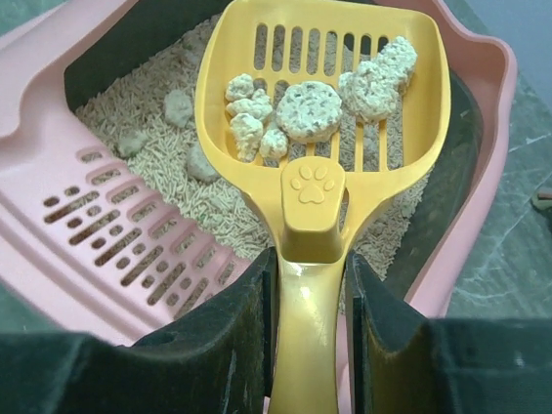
### How far does point (148, 86) lie from the point of view of this shot? Roughly is fine. Reply in plain English.
Somewhere near 31cm.

### Are the camera and point (318, 300) separated by more than 20cm? (yes/no)
no

### Identify whichever of point (146, 147) and point (210, 262) lies farther from the camera. Reply in plain English.
I think point (146, 147).

### I'm wondering how far point (83, 163) is from point (318, 300). Roughly is fine. Reply in plain English.
They're about 14cm apart.

